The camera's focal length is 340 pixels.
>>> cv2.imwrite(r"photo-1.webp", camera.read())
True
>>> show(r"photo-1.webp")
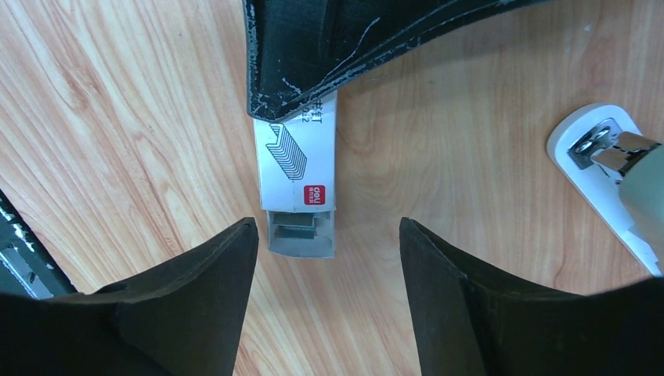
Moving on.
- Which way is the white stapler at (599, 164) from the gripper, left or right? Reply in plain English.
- That's right.
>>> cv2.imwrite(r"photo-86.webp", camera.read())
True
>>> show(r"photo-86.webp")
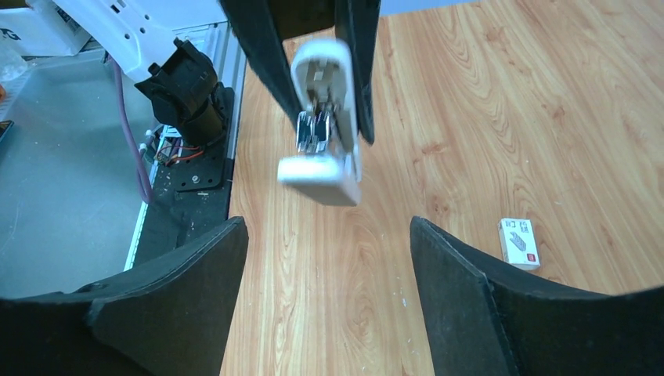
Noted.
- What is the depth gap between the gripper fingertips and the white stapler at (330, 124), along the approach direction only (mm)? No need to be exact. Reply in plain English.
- Looks like 40 millimetres.
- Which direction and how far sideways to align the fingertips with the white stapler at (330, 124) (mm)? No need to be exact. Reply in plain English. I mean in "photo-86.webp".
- 6 millimetres right, approximately.
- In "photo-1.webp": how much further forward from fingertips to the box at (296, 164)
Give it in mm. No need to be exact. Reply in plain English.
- 7 millimetres more.
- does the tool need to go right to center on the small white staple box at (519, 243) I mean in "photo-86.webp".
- yes
